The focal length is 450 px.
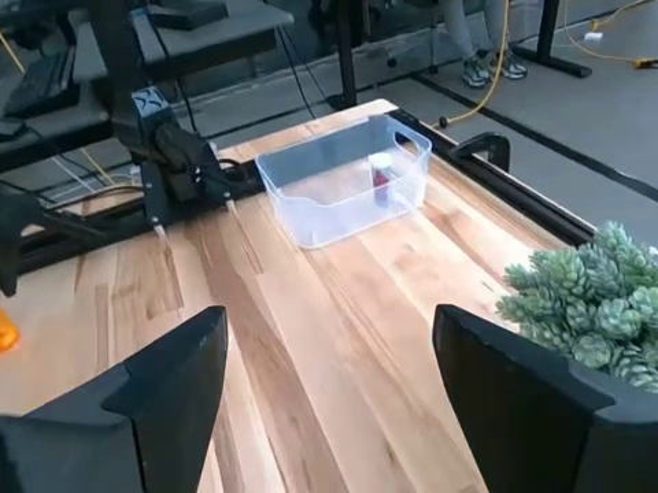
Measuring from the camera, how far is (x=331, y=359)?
0.408 m

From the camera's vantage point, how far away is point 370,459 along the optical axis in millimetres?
335

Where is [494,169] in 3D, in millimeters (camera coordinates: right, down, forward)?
(211, -100, 590)

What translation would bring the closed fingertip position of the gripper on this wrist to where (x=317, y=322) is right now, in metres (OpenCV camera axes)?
(-0.014, 0.058, 0.334)

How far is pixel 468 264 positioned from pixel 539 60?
3104 millimetres

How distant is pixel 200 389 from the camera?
0.083m

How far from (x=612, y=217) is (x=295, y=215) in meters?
1.738

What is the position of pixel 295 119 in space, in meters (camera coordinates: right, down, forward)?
(-0.223, -0.826, 2.877)

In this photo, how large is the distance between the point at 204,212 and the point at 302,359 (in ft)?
0.985

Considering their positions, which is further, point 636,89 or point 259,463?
point 636,89

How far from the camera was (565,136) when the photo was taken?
2.298 metres

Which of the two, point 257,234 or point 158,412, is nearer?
point 158,412

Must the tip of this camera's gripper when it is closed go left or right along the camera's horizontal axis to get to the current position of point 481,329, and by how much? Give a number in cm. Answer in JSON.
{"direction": "right", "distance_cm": 2.9}

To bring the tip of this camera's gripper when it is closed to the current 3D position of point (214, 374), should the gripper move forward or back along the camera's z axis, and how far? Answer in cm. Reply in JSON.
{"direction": "back", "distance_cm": 1.8}

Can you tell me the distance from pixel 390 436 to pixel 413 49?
354.7 centimetres

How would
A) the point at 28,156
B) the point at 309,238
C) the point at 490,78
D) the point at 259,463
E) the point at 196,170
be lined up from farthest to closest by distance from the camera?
1. the point at 490,78
2. the point at 28,156
3. the point at 196,170
4. the point at 309,238
5. the point at 259,463

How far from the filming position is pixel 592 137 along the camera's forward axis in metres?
2.253

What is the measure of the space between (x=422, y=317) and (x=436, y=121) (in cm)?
234.5

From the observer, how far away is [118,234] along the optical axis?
590 millimetres

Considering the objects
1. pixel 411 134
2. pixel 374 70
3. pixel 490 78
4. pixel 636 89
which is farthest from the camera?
pixel 374 70

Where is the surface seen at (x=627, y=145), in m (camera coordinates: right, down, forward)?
(1.382, -0.470, 2.165)

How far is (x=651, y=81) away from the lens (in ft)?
8.652

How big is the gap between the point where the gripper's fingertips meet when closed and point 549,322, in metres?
0.222

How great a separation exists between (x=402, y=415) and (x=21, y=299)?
1.581 feet

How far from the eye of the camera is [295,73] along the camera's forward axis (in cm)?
348.0

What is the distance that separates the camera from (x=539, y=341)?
0.922ft

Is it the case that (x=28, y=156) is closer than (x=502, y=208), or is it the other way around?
(x=502, y=208)
